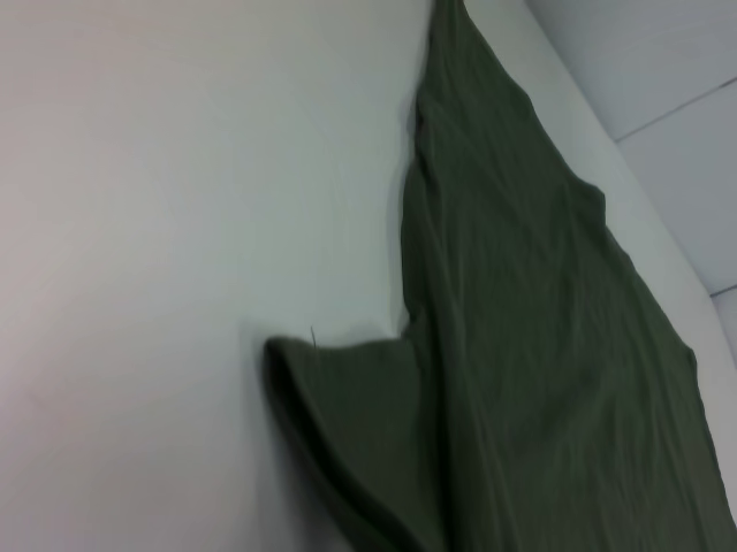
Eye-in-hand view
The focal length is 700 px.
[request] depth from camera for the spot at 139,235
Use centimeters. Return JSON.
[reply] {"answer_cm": 19.3}
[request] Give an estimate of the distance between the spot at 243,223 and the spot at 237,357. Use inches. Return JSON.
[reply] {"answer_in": 2.0}
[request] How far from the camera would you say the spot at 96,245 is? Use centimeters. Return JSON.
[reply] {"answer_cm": 17.9}
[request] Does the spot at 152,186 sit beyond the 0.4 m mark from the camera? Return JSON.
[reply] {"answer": false}
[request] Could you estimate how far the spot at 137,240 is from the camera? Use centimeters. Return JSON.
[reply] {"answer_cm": 19.1}
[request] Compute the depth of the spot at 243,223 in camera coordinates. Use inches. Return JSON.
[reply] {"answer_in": 9.2}
